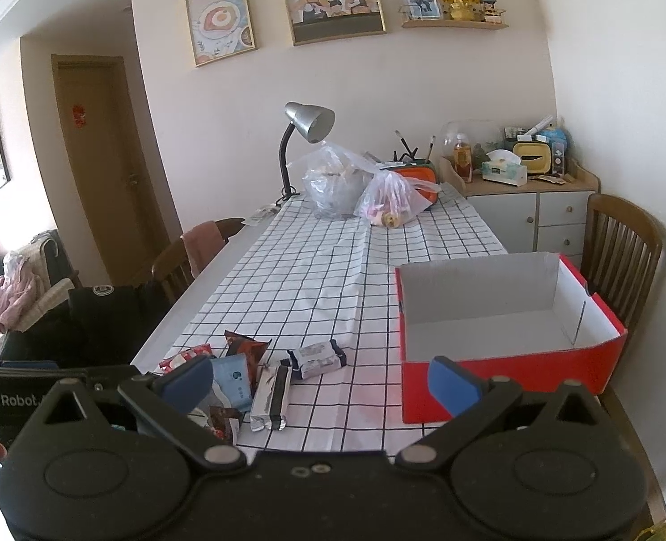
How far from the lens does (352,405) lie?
0.407 meters

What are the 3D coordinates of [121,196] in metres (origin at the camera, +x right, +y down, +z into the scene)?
(-1.768, -0.642, 2.347)

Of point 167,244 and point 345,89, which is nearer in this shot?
point 345,89

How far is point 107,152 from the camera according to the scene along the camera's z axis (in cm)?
215.7

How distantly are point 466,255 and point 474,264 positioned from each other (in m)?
0.251

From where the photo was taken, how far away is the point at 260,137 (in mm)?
1341

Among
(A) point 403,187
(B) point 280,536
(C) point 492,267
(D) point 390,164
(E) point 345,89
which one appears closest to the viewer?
(B) point 280,536

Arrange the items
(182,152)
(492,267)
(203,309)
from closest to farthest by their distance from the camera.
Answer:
1. (492,267)
2. (203,309)
3. (182,152)

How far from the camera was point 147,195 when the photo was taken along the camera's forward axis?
266.1cm

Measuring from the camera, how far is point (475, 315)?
51.0 centimetres

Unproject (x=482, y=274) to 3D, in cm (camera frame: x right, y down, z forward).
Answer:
(23.2, 0.5, 48.0)

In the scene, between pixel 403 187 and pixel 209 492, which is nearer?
pixel 209 492

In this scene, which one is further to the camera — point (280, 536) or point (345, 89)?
point (345, 89)

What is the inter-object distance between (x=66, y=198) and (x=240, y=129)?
1.474 metres

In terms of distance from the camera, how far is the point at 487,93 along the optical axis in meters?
1.163

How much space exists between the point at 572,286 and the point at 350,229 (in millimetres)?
670

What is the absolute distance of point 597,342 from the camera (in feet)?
1.066

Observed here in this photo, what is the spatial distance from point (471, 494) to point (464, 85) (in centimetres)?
148.1

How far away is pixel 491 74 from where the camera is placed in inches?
44.19

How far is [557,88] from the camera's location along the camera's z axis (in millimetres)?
1073

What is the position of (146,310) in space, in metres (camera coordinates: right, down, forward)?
(-0.594, 0.123, 0.943)

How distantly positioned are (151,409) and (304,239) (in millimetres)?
904

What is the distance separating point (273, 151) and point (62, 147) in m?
1.697
